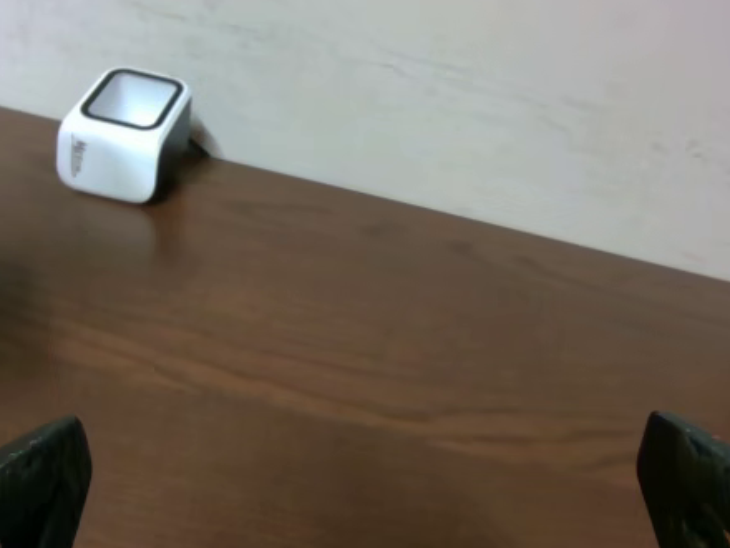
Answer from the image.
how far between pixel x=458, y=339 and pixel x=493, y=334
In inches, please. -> Approximately 1.3 in.
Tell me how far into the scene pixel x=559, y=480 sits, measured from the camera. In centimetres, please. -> Approximately 31.7 cm.
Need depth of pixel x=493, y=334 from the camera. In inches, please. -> Approximately 16.8 in.
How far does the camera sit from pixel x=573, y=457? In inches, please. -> Approximately 13.2 in.
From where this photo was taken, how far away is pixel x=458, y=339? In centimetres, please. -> Approximately 41.4 cm.
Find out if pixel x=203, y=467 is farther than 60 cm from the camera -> No.
